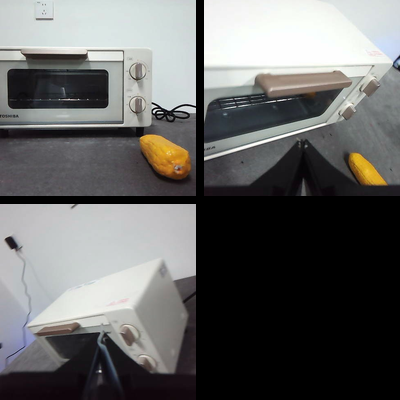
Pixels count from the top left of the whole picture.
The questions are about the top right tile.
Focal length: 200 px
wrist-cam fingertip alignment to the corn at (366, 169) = Right 12.6 centimetres, down 19.0 centimetres
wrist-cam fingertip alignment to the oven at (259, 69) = Left 4.4 centimetres, up 3.2 centimetres
